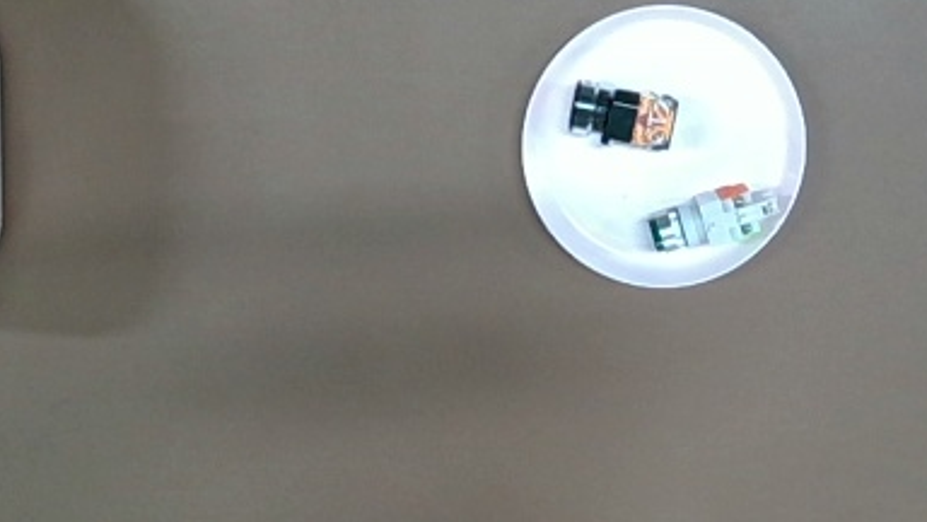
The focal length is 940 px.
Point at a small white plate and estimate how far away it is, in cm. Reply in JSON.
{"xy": [599, 192], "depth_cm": 63.0}
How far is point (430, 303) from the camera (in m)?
0.655
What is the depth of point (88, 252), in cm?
66.0
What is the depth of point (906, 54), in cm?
61.1
